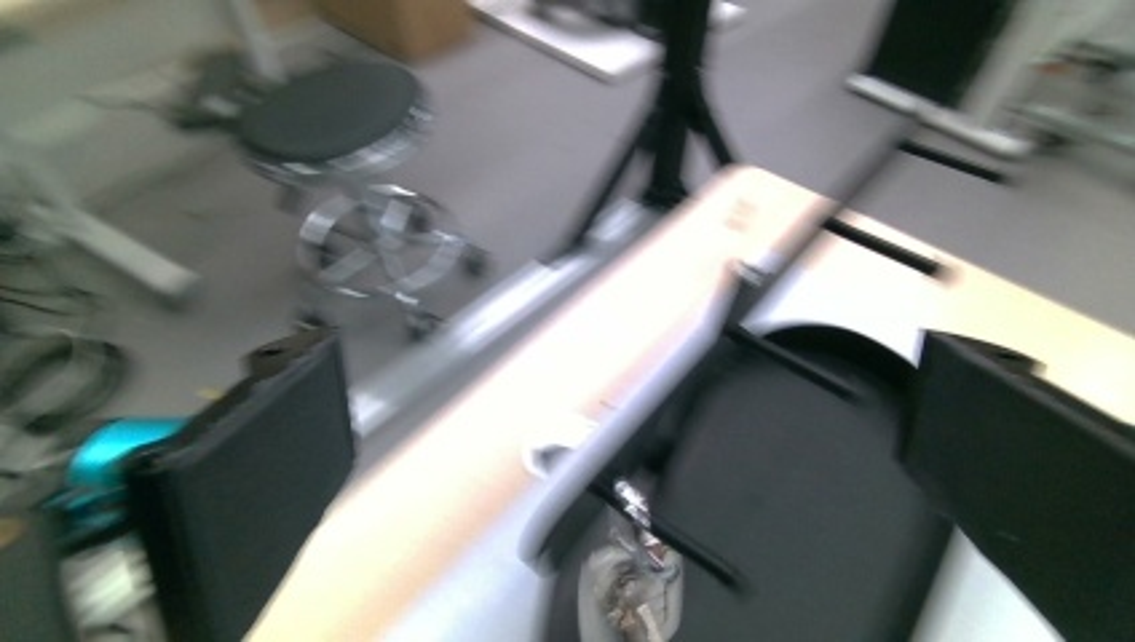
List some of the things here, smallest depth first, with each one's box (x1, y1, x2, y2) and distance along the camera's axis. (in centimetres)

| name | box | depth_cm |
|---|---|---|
| black cable | [589, 479, 752, 597] | 13.5 |
| black round stool | [236, 62, 487, 337] | 90.6 |
| black cable | [0, 332, 128, 433] | 114.6 |
| black metal stand | [562, 0, 733, 254] | 123.9 |

